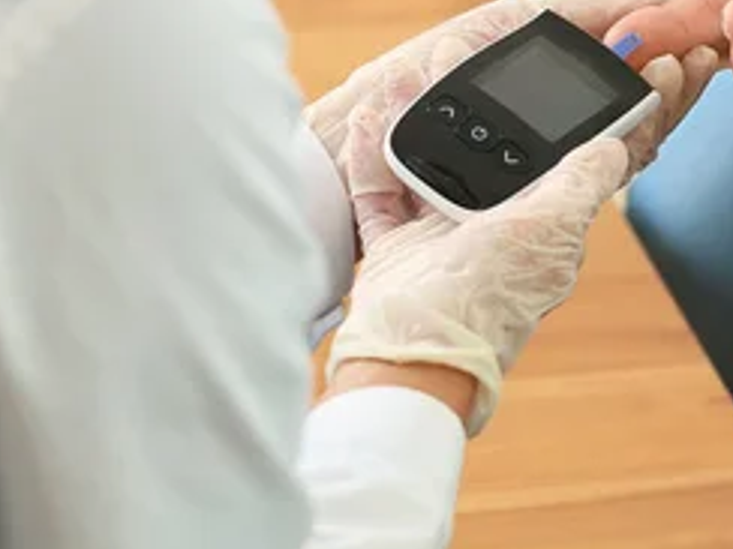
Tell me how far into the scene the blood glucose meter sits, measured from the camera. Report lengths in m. 1.170 metres.
